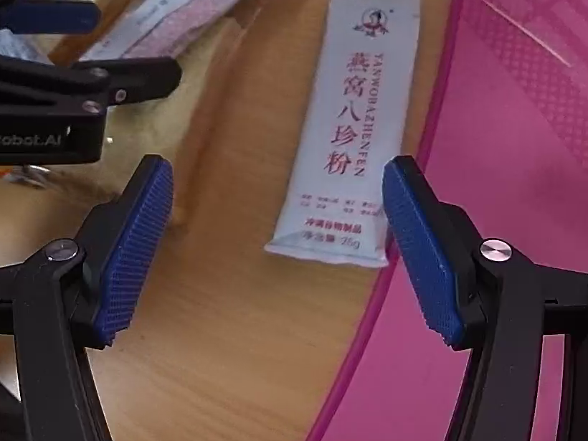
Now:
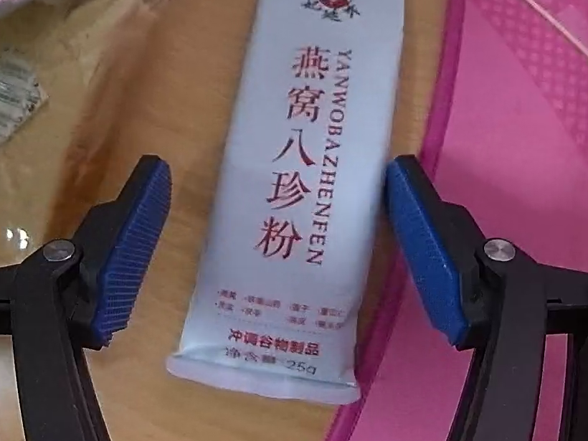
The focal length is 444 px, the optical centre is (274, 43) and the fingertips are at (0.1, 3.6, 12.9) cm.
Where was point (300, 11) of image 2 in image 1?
[351, 32]
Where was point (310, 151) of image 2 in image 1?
[357, 113]
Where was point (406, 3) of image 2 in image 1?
[421, 24]
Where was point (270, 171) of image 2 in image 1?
[333, 124]
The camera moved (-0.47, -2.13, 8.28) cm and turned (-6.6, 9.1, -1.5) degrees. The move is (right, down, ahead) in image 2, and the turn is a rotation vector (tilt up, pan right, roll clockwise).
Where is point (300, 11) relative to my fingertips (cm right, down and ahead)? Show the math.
In image 1: (351, 32)
Lens distortion: small
Corrected for the turn = (351, 32) rotated by (6.6, -9.1, 1.5) degrees = (281, -18)
Parallax in y = -18 - 11 = -29 px
Pixels from centre = -18 - 43 = -61 px
Depth = (focal length * move down - pixels from centre * move ahead) / parallax = (444 * (-2.13) - (-61) * 8.28) / (-29) = (-945.72 - (-505.08)) / (-29) = -440.64 / (-29) = 15.2 cm
Right of the camera = (x - centre x) * depth / focal length = (300 - 274) * 15.2 / 444 = 0.9 cm
Down from the camera = (y - centre y) * depth / focal length = (11 - 43) * 15.2 / 444 = -1.1 cm
Offset = (right, down, depth) - fingertips = (0.9, -1.1, 15.2) - (0.1, 3.6, 12.9) = (0.8, -4.7, 2.3) cm
Would the fingertips close on that exact spot? no
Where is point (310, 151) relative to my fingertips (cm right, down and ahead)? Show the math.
In image 1: (357, 113)
Lens distortion: small
Corrected for the turn = (357, 113) rotated by (6.6, -9.1, 1.5) degrees = (284, 62)
Parallax in y = 62 - 151 = -89 px
Pixels from centre = 62 - 43 = 19 px
Depth = (focal length * move down - pixels from centre * move ahead) / parallax = (444 * (-2.13) - 19 * 8.28) / (-89) = (-945.72 - 157.32) / (-89) = -1103.04 / (-89) = 12.4 cm
Right of the camera = (x - centre x) * depth / focal length = (310 - 274) * 12.4 / 444 = 1.0 cm
Down from the camera = (y - centre y) * depth / focal length = (151 - 43) * 12.4 / 444 = 3.0 cm
Offset = (right, down, depth) - fingertips = (1.0, 3.0, 12.4) - (0.1, 3.6, 12.9) = (0.9, -0.6, -0.5) cm
Would the fingertips close on that exact spot? yes
